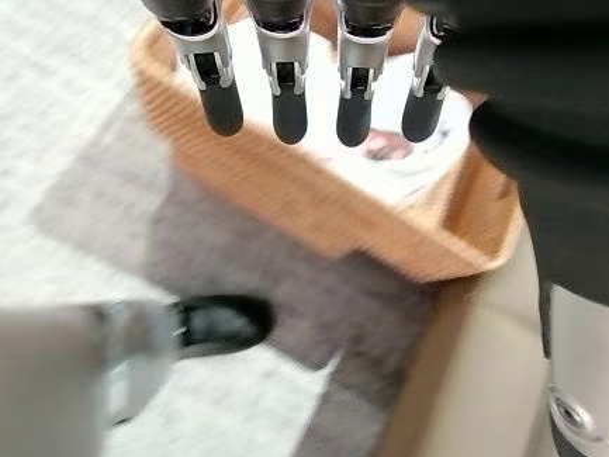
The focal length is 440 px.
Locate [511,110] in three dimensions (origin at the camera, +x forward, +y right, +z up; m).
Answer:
(0.063, 0.030, 0.017)

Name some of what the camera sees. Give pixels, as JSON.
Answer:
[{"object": "basket", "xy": [318, 204]}]

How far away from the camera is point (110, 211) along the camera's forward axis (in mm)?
532

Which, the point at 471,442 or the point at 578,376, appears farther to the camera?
the point at 471,442

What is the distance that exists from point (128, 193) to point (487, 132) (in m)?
0.53

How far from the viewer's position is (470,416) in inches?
13.73

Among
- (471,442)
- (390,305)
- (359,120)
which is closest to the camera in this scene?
(359,120)

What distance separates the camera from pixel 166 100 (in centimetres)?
37.3

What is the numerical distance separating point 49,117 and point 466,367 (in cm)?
53.6

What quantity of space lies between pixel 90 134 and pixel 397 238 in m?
0.39

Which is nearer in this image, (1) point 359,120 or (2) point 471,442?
(1) point 359,120

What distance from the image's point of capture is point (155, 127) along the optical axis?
43.7 cm

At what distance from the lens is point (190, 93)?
1.147 feet

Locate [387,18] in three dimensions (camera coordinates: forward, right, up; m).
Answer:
(0.134, 0.025, 0.064)

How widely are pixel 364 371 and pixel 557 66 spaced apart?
552mm

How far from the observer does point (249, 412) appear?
20.52 inches

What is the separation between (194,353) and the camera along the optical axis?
51.2 cm

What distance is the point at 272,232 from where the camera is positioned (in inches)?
22.75
